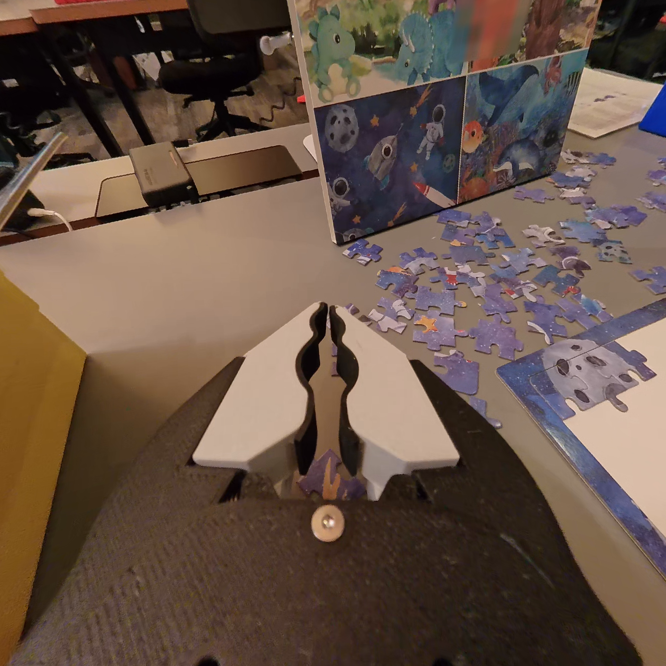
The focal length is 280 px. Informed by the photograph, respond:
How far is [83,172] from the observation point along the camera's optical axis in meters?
0.39

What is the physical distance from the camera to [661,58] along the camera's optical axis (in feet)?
4.30

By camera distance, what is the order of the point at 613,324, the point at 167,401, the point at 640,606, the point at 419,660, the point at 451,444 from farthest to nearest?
the point at 613,324 → the point at 167,401 → the point at 640,606 → the point at 451,444 → the point at 419,660

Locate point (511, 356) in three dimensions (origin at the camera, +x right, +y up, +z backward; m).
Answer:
(0.131, -0.017, -0.205)

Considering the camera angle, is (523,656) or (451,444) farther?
(451,444)

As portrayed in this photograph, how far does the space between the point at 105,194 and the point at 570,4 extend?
52.9 cm

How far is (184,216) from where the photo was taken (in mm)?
324

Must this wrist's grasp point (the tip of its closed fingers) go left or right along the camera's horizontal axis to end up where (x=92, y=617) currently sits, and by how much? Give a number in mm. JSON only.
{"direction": "left", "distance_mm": 35}

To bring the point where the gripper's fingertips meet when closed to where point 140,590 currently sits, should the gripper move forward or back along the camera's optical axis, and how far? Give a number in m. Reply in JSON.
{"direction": "back", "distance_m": 0.110}

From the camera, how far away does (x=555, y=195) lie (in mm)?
321

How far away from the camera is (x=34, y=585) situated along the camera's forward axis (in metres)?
0.14

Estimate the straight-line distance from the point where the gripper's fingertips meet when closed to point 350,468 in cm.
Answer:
9.0

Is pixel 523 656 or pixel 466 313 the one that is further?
pixel 466 313

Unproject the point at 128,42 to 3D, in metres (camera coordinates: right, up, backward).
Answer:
(-0.780, 1.108, -1.067)

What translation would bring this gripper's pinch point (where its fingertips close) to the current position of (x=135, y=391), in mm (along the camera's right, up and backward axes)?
(-142, -56, -47)

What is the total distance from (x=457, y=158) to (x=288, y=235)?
19.1 centimetres

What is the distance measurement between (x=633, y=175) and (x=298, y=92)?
10.550 ft

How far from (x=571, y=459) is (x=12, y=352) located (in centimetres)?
32.3

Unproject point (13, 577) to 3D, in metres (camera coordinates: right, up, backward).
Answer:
(-0.149, -0.114, -0.130)

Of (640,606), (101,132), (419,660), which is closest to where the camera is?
(419,660)

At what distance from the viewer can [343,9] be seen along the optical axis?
0.20 metres

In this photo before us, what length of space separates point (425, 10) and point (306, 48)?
0.338 feet

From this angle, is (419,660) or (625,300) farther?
(625,300)

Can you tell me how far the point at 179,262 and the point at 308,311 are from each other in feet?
0.72

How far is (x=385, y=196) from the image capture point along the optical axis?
0.28 metres

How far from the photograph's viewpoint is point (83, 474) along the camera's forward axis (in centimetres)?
17.0

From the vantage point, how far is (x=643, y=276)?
0.24 meters
